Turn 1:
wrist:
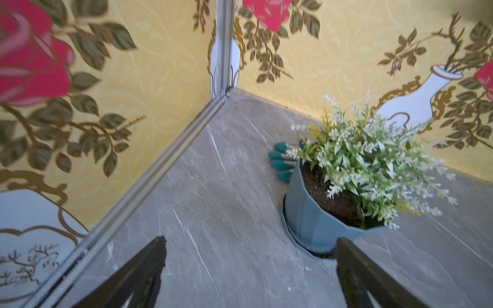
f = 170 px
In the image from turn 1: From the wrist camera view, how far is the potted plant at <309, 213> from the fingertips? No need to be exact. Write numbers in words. Fifteen centimetres.
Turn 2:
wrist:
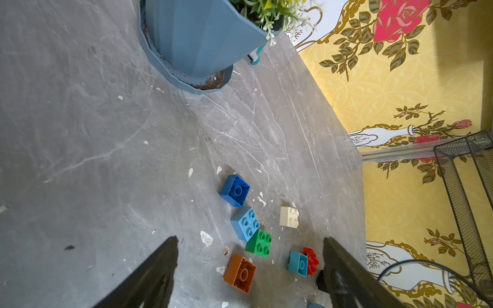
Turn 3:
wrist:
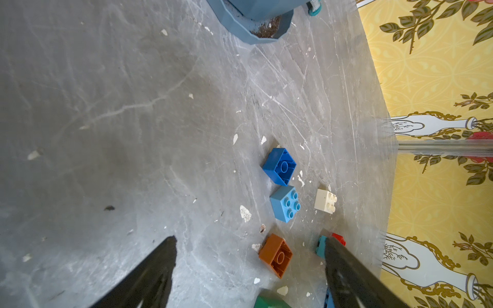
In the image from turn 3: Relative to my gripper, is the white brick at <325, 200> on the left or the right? Right.
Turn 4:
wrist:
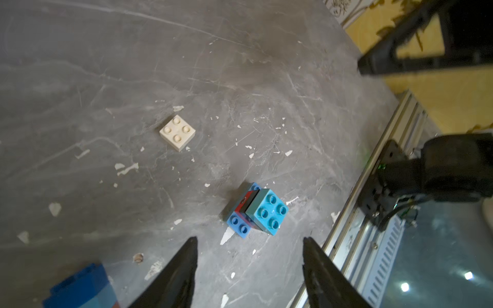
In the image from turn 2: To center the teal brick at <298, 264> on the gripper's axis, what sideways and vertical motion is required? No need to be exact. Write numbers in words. Right: nine centimetres / down: twenty-two centimetres.
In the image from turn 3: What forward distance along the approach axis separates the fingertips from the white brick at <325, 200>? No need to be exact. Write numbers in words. Fifteen centimetres.
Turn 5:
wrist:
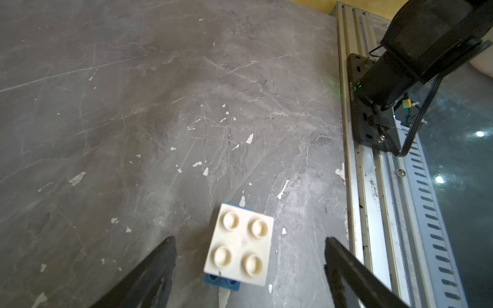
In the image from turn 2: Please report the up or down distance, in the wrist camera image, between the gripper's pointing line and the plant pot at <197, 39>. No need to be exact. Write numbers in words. Up: ten centimetres.
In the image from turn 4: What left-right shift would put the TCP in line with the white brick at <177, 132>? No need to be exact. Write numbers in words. Left: nine centimetres.
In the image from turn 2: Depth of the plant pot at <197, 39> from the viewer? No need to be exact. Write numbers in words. Seventeen centimetres.
